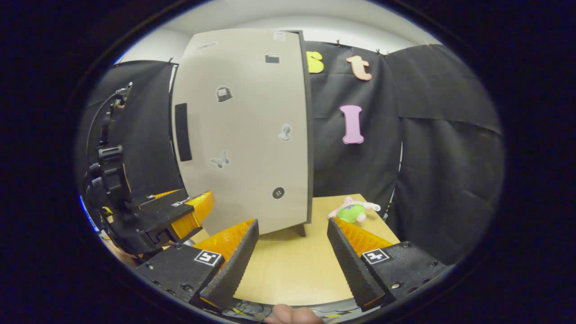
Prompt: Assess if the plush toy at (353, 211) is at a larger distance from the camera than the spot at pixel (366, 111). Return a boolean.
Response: False

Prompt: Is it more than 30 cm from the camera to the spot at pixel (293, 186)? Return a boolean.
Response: True

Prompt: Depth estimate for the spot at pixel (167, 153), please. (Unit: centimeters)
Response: Approx. 78.0 cm.

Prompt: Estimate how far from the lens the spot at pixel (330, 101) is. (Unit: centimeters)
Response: Approx. 89.8 cm.

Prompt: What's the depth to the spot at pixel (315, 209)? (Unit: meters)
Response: Approx. 0.802 m.

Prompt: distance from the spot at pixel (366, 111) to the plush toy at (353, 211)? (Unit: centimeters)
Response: Approx. 79.5 cm.

